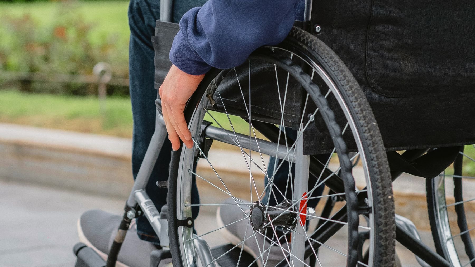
From where the camera stands, is the wire spoke @ (240, 145) or the gray metal frame tube @ (149, 158) closer? -> The wire spoke.
